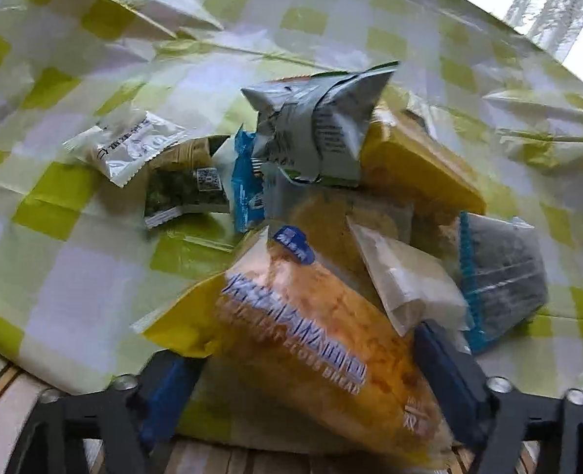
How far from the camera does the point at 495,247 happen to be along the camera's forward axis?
0.499 ft

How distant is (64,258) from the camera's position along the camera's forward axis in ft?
0.433

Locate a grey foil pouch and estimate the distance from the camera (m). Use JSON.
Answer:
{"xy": [317, 123], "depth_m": 0.127}

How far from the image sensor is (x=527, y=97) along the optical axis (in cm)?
31.0

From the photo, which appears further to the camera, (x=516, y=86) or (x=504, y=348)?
(x=516, y=86)

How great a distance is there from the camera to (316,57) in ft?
1.000

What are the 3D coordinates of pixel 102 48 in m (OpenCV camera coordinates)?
(-0.209, -0.202, 0.233)

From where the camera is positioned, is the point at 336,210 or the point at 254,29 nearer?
the point at 336,210

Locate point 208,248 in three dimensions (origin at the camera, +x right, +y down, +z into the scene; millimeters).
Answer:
(-44, 6, 155)

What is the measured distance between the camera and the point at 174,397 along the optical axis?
76 mm

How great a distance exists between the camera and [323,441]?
10.9 cm

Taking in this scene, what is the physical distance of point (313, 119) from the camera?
128 millimetres

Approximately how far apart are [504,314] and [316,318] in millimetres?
133

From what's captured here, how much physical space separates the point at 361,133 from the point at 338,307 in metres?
0.083

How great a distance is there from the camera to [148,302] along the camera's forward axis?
0.132 m

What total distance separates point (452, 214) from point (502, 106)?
0.306 m

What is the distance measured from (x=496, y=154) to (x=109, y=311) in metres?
0.388

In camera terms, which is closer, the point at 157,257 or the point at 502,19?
the point at 157,257
